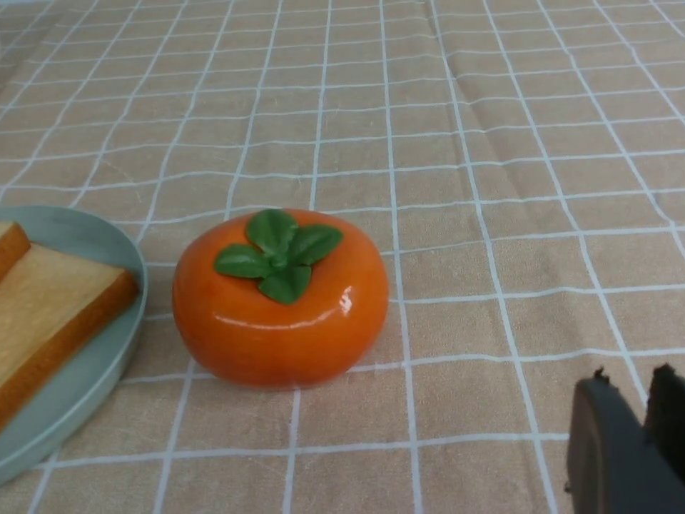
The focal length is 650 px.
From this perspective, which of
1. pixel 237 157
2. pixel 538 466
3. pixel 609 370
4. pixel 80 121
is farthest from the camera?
pixel 80 121

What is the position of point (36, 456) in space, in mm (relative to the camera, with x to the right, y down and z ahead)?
(-120, 79, 261)

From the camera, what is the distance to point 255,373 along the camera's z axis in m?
0.25

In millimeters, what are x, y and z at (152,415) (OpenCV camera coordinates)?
(-79, 66, 275)

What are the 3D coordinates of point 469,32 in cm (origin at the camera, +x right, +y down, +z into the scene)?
(10.6, -18.7, 54.0)

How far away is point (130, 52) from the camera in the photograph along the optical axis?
0.57 metres

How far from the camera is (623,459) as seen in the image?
3.29 inches

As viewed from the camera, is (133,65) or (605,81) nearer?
(605,81)

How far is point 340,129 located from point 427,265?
15.4 cm

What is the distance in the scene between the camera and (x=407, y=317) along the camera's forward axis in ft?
0.99

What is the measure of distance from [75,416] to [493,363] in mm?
173

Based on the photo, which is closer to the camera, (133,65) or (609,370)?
(609,370)

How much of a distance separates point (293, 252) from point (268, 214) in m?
0.03

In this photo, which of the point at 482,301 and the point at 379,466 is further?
the point at 482,301

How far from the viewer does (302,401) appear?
0.892 feet

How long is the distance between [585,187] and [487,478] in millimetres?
197

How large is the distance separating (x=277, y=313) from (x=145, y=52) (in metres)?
0.41

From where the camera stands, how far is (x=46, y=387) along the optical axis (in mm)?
288

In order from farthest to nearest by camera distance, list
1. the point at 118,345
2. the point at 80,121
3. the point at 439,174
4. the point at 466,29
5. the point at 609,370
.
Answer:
1. the point at 466,29
2. the point at 80,121
3. the point at 439,174
4. the point at 118,345
5. the point at 609,370

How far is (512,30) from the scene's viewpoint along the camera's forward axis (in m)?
0.54

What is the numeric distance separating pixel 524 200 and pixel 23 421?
0.27 meters

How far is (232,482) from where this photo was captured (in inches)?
9.72

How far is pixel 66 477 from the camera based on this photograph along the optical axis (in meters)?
0.26
